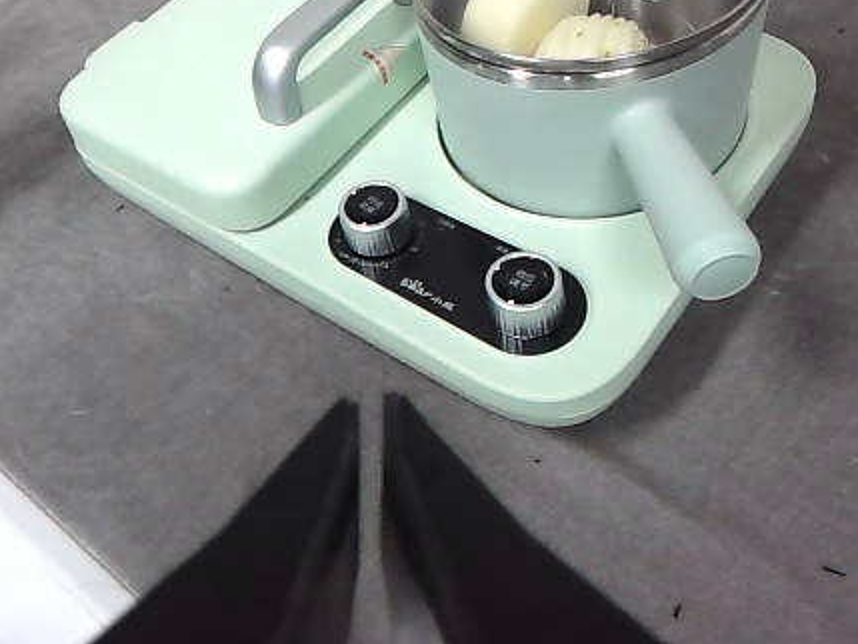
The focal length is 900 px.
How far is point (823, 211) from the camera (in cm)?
46.5
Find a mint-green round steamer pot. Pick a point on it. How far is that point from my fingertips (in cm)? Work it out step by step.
Where the fingertips would meet: at (373, 427), depth ≈ 12.3 cm
Mint-green round steamer pot: at (619, 135), depth ≈ 37.1 cm
Ahead = object depth − fingertip depth = 37.1 − 12.3 = 24.8 cm
Right of the fingertips ≈ 10.3 cm
Down from the fingertips ≈ -6.1 cm
Total distance = √(ahead² + right² + down²) = √(24.8² + 10.3² + (-6.1)²) = 27.5 cm
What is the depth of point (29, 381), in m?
0.489
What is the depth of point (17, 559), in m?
0.419
